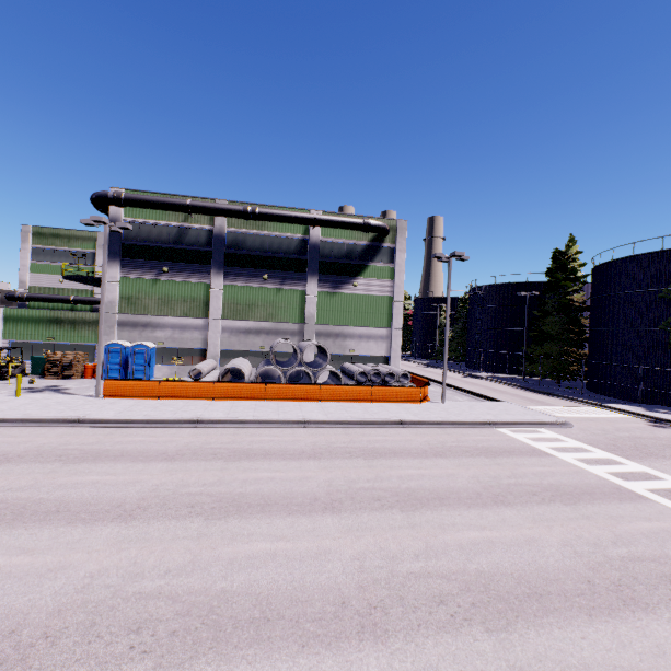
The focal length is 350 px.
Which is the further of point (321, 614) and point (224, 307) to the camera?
point (224, 307)

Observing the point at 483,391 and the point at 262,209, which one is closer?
the point at 262,209

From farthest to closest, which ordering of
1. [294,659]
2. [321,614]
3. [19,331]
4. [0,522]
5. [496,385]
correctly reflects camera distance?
[496,385] → [19,331] → [0,522] → [321,614] → [294,659]

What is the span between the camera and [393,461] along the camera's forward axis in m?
13.1

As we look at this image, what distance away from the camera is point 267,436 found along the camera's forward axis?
15.3 metres

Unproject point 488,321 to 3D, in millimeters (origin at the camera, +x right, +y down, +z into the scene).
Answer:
(21319, -2075, 49003)

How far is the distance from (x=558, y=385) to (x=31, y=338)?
47938mm

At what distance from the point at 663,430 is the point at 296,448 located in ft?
69.7

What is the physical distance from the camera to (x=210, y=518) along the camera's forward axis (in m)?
8.59

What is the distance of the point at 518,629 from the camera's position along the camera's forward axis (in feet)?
19.1

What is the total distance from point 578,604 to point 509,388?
102 feet

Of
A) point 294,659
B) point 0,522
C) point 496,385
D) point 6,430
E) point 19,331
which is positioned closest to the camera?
point 294,659

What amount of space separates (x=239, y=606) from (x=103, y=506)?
514 centimetres

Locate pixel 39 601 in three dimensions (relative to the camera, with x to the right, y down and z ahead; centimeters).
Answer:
(-489, 438, 583)

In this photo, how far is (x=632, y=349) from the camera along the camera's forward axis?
29.4 meters

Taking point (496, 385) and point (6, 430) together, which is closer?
point (6, 430)

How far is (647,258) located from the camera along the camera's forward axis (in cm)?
2842

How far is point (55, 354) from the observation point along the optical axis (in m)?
26.0

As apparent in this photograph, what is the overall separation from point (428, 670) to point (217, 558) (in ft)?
14.0

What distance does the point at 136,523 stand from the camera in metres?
8.18

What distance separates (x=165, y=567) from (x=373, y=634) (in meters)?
4.06

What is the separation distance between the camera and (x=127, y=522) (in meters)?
8.21

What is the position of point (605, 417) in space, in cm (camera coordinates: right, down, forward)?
(1755, 529, 2303)
